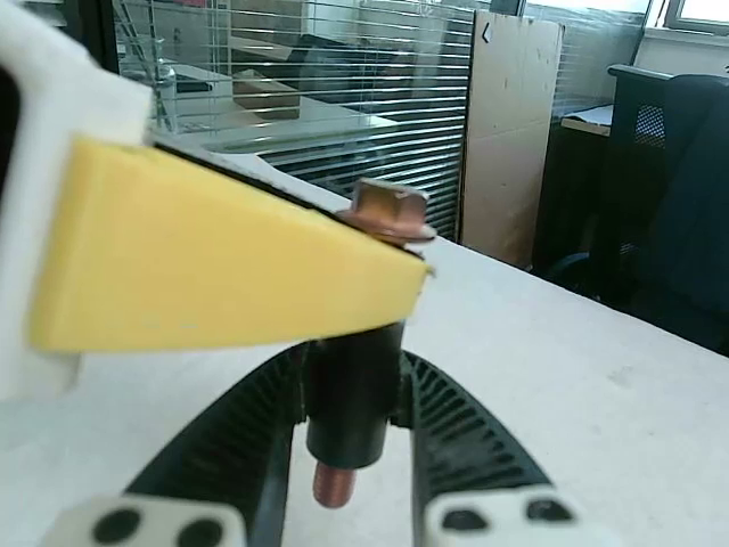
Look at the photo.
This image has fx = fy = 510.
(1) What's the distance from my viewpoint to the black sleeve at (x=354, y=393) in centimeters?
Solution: 12.3
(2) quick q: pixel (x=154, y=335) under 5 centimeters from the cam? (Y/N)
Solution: N
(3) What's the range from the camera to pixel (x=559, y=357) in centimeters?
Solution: 36.9
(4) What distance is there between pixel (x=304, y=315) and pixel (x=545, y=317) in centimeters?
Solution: 35.8
